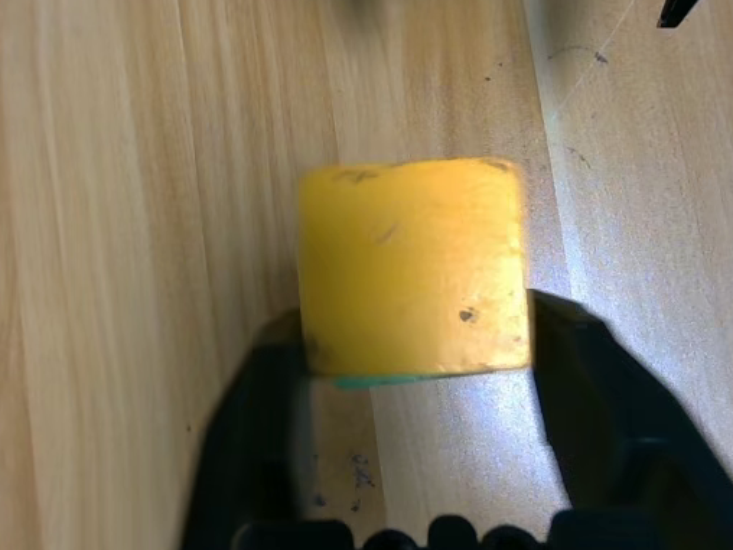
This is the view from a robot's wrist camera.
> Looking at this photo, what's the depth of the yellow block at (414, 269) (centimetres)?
about 10.8 centimetres
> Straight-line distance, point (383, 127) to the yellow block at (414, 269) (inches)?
about 5.4 inches
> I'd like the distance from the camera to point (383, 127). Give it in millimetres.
about 233 millimetres
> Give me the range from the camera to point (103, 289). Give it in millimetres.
about 230 millimetres
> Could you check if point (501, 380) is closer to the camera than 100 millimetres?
no
